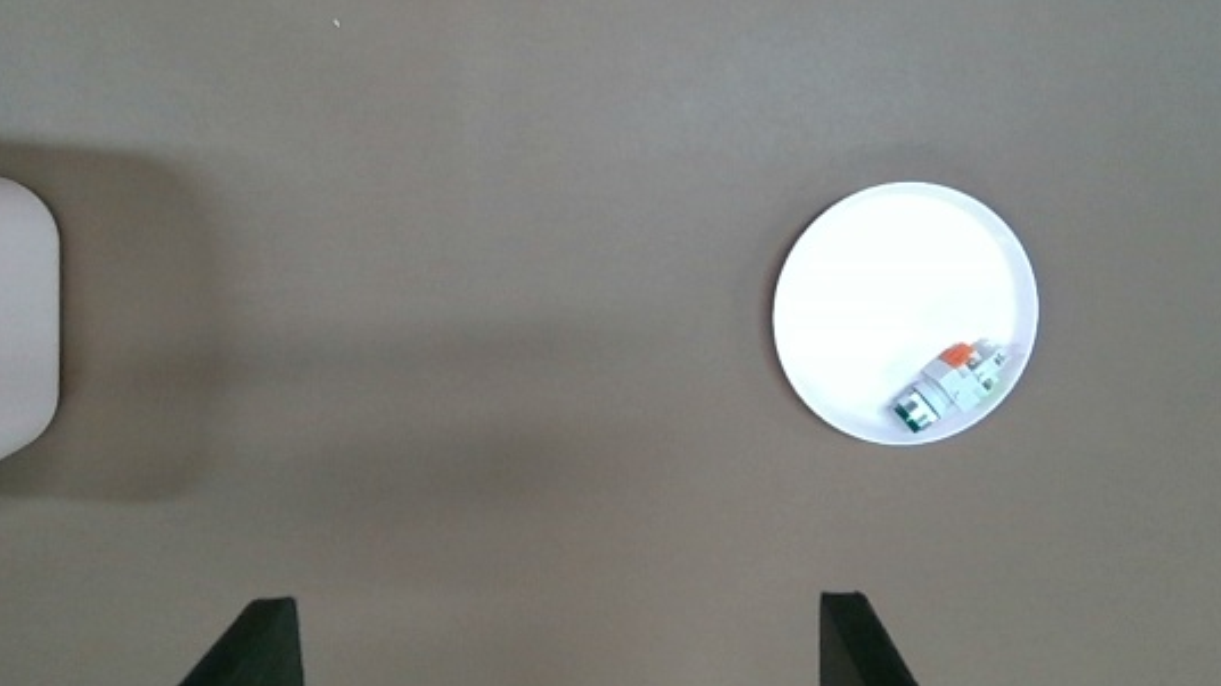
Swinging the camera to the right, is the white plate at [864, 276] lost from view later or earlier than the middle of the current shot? later
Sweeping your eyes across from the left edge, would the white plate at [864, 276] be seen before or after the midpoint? after
